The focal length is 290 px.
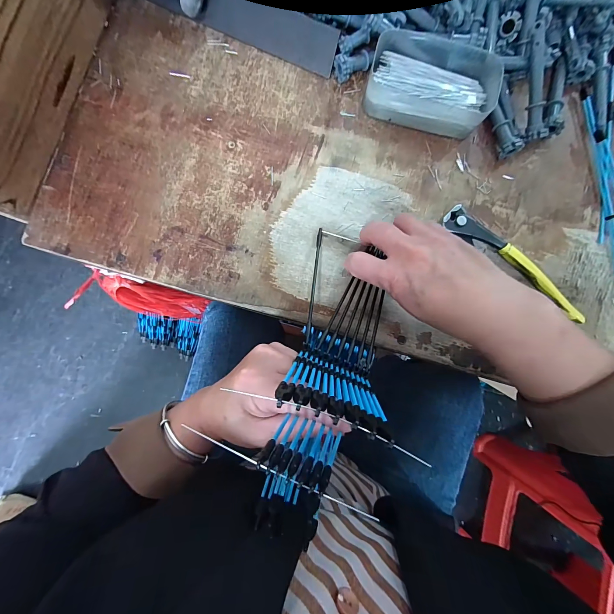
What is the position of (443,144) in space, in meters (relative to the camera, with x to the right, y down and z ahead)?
(0.140, -0.167, 0.297)

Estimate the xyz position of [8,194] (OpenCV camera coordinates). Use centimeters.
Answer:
(-25.1, -9.4, 24.2)

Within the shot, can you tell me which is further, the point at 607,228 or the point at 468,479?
the point at 468,479

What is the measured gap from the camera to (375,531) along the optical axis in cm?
20.1

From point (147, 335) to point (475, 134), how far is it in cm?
100.4

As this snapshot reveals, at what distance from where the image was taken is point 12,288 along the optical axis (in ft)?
3.48

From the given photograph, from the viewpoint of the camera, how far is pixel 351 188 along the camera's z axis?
0.938 feet

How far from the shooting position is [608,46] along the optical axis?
0.30m

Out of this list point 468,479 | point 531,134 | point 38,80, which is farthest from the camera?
point 468,479

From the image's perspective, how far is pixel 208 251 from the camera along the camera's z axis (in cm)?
27.2

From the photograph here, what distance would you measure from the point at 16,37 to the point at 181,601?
0.39 m

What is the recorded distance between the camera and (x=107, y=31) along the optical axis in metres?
0.29

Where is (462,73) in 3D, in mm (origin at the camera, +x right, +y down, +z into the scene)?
(157, -234, 290)

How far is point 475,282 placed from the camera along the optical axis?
0.20 m

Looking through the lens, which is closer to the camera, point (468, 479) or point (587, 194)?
point (587, 194)

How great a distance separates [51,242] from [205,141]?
0.17 metres

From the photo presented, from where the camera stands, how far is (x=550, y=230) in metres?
0.29

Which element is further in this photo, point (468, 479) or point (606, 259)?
point (468, 479)

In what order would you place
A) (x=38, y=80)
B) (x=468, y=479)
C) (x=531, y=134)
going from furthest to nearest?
1. (x=468, y=479)
2. (x=531, y=134)
3. (x=38, y=80)

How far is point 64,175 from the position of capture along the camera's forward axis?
27.1 centimetres

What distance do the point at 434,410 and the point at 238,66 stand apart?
1.513 feet

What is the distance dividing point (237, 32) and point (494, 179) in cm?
30.0

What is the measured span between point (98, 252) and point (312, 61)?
0.920 feet
